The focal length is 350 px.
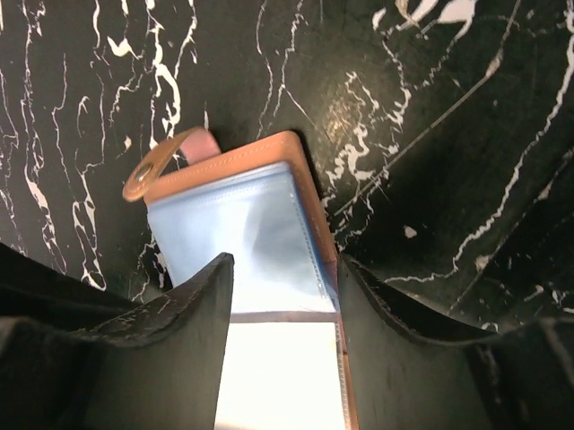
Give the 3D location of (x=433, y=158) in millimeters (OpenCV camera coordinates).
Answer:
(50, -21, 121)

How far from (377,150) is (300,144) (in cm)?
3.1

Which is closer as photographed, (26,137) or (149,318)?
(149,318)

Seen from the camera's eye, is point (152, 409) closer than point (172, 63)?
Yes

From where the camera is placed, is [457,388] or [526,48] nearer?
[457,388]

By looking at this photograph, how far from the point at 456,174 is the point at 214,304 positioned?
0.09m

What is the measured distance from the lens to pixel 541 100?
0.10 meters

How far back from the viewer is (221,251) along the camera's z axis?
0.17 m

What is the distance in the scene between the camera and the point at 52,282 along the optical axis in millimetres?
166

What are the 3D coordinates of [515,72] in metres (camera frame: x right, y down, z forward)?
(0.066, -0.043, 0.103)

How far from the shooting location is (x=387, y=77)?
0.12m

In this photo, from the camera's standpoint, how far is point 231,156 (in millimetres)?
157

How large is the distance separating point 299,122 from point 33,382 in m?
0.12

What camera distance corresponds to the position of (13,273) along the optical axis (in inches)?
6.11

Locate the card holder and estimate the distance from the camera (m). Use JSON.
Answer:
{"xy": [238, 224], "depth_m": 0.162}

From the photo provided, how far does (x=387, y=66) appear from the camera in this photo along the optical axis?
0.389 feet

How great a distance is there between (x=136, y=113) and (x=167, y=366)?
0.502ft

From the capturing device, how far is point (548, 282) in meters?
0.12
